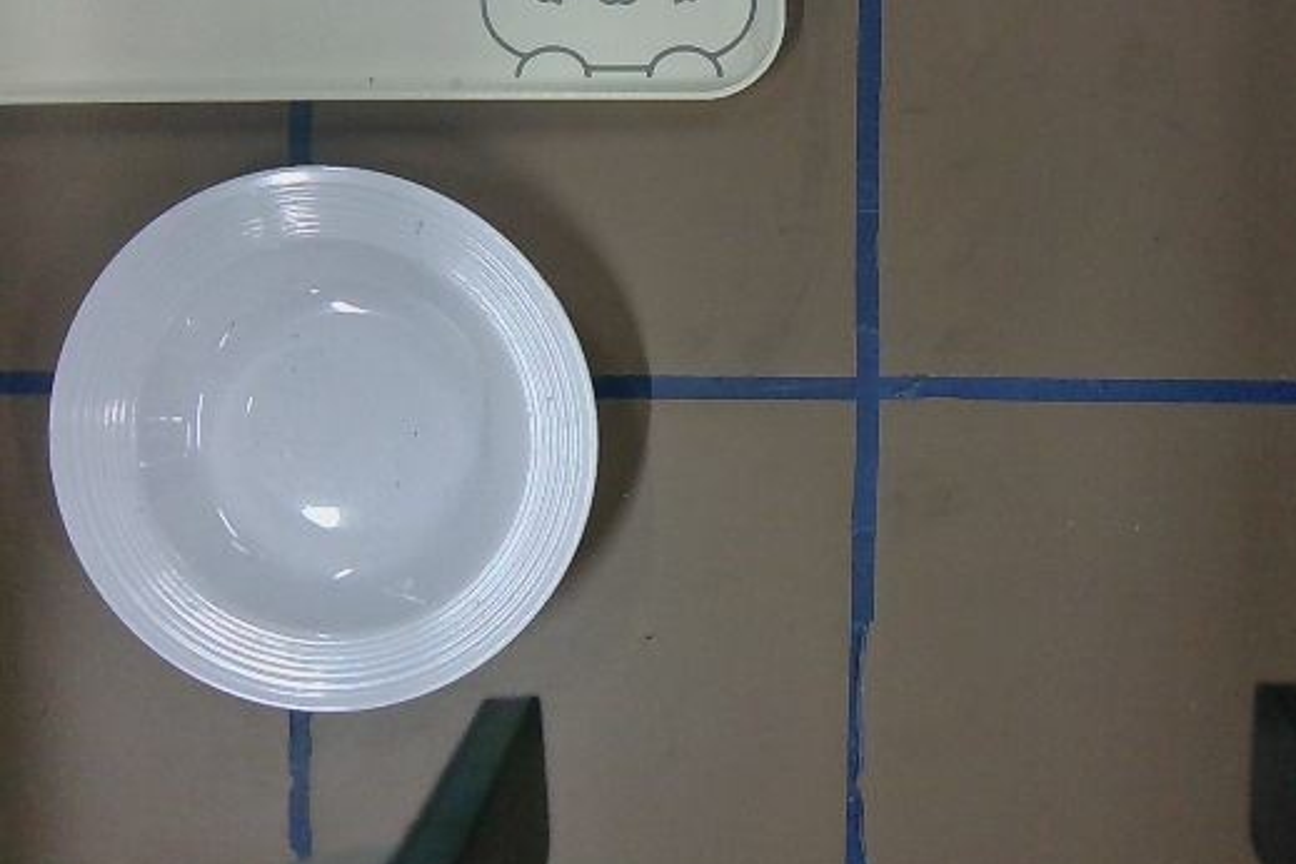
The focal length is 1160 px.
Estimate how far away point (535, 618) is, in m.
0.51
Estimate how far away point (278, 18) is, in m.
0.50
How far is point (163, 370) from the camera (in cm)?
48.3
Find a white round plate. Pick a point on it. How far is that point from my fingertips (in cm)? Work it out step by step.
Where the fingertips would meet: at (889, 715), depth: about 16.0 cm
White round plate: at (318, 435), depth: about 50.0 cm
Forward = object depth - fingertip depth = 50.0 - 16.0 = 34.0 cm
Right of the fingertips: about -22.1 cm
Down from the fingertips: about 0.2 cm
Straight-line distance = sqrt(forward^2 + right^2 + down^2) = sqrt(34.0^2 + (-22.1)^2 + 0.2^2) = 40.6 cm
